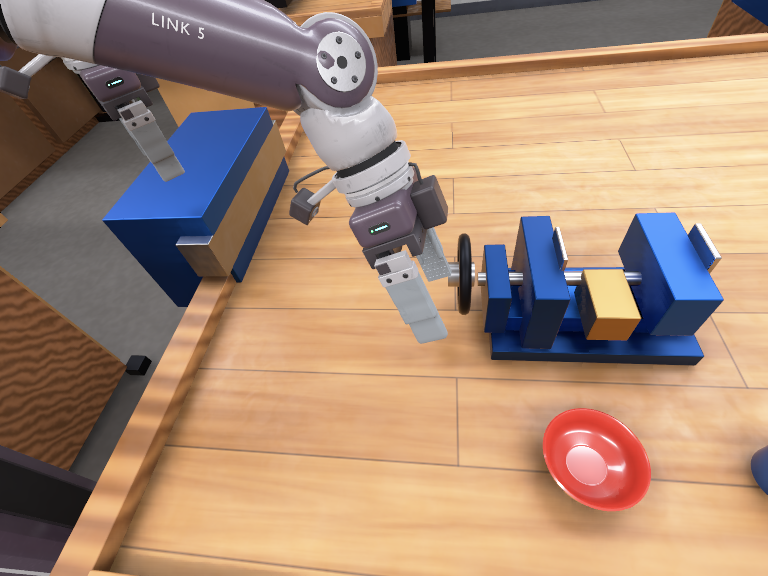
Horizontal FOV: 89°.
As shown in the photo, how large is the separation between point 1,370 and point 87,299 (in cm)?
92.5

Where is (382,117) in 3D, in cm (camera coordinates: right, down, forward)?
(-0.1, -12.9, 29.6)

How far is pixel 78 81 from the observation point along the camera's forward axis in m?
3.157

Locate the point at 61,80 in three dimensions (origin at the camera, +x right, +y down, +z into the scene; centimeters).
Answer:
(-248.1, -159.7, 301.7)

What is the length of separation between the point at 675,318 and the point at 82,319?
2.335 m

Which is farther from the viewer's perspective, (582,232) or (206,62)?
(582,232)

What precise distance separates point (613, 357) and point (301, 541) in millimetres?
463

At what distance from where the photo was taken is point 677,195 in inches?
29.33

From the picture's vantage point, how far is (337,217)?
2.712 feet

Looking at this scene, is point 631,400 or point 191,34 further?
point 631,400

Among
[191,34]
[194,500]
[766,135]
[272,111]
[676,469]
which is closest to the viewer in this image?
[191,34]

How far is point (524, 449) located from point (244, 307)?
50.1 cm

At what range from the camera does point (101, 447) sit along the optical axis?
4.865 feet

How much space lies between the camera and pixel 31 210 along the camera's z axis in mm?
2619

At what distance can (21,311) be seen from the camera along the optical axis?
1234 millimetres

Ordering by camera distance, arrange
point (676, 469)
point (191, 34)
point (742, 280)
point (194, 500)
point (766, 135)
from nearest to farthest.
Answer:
1. point (191, 34)
2. point (676, 469)
3. point (194, 500)
4. point (742, 280)
5. point (766, 135)

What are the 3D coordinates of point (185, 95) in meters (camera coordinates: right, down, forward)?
(-1.039, -1.008, 2.053)

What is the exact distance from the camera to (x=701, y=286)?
0.448 meters

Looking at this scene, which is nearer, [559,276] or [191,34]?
[191,34]

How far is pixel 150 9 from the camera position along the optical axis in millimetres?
220

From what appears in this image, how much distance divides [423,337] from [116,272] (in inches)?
90.36

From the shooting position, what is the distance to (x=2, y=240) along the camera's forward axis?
7.995 ft

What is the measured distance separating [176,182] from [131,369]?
1.280m
